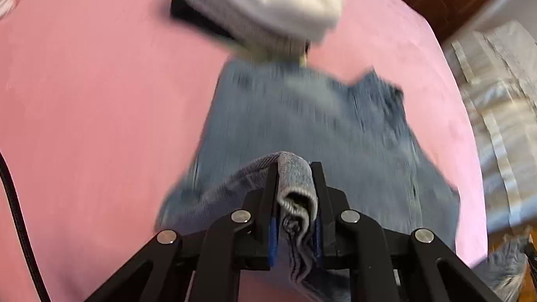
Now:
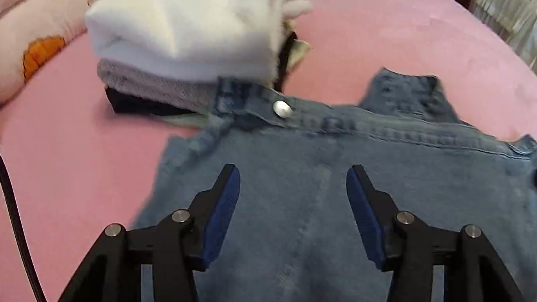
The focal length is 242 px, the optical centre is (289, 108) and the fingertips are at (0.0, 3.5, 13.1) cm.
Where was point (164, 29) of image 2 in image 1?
out of view
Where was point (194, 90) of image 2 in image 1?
[257, 31]
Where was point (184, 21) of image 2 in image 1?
out of view
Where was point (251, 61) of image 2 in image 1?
[311, 30]
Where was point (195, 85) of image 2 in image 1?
[260, 28]
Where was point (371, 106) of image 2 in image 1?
[357, 87]
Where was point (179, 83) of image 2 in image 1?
[250, 21]
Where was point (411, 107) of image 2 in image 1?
[379, 99]
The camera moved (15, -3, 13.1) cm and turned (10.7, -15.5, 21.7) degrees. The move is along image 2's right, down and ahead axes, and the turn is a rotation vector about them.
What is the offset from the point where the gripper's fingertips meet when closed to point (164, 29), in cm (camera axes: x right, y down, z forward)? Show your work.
In image 1: out of view, so can't triangulate
Estimated depth ~ 24.6 cm
Right of the camera ~ -14.6 cm
Down from the camera ~ -9.3 cm
From the fingertips = (right, down, depth) - fingertips = (-14.6, -9.3, 24.6) - (0.0, 3.5, 13.1) = (-14.6, -12.8, 11.5) cm
Is that point where the fingertips would close? no
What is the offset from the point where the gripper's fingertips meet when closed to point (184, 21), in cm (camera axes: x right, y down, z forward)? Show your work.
In image 1: out of view, so can't triangulate
Estimated depth ~ 23.6 cm
Right of the camera ~ -11.5 cm
Down from the camera ~ -9.5 cm
From the fingertips = (right, down, depth) - fingertips = (-11.5, -9.5, 23.6) - (0.0, 3.5, 13.1) = (-11.5, -13.0, 10.5) cm
Is that point where the fingertips would close? no
